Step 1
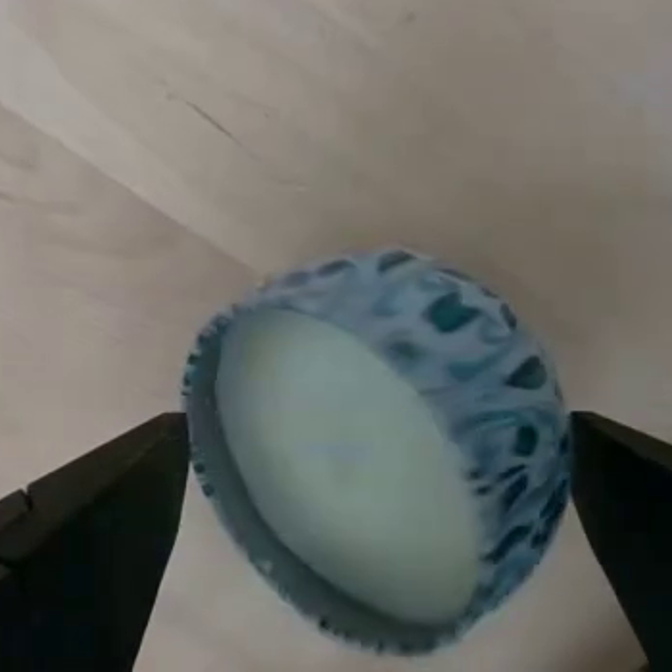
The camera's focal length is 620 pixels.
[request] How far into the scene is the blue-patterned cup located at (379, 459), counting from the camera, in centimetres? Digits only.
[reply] 10.2
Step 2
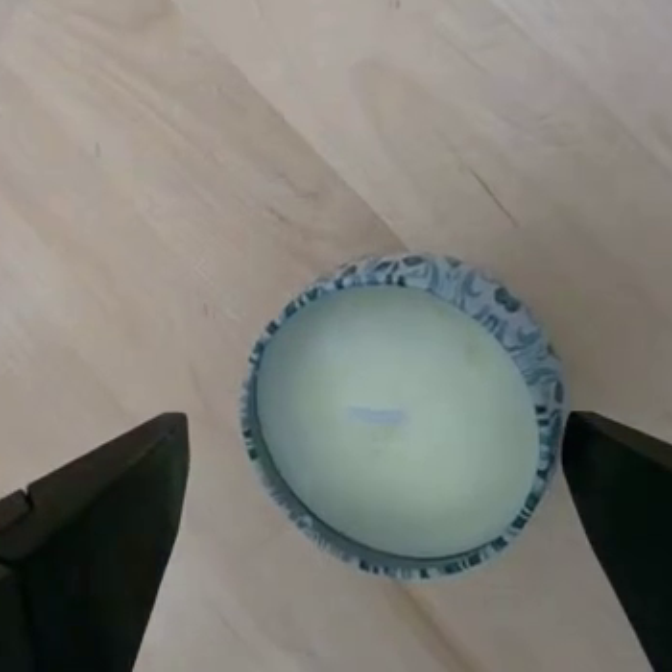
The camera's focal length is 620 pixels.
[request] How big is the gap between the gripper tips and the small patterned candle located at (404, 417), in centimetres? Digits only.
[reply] 1.1
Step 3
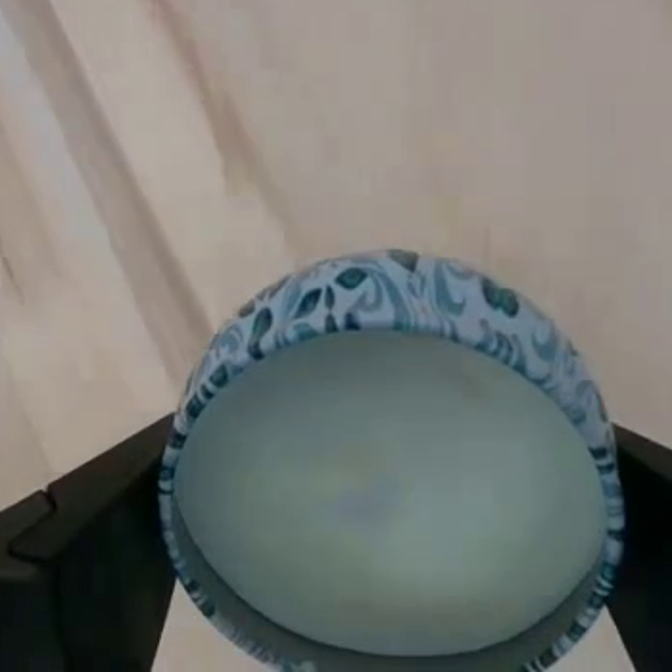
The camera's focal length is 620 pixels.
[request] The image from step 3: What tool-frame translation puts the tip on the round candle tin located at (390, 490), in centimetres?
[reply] 0.2 right / 0.0 down / 1.6 back
